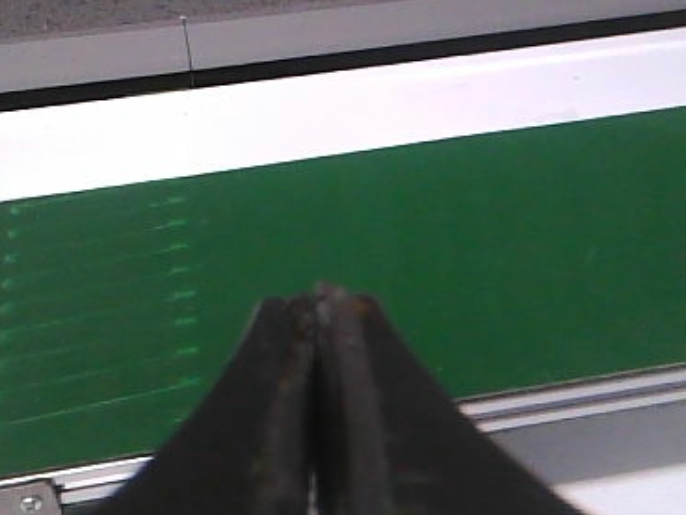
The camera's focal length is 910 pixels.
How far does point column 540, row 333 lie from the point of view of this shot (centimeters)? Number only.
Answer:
37.1
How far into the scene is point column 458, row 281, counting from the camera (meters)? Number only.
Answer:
0.390
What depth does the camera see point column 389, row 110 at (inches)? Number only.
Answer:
22.8
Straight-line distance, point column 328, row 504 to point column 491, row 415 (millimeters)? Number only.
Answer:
264
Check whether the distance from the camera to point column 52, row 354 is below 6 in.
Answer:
No.
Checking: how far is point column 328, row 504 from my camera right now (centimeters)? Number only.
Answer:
10.0
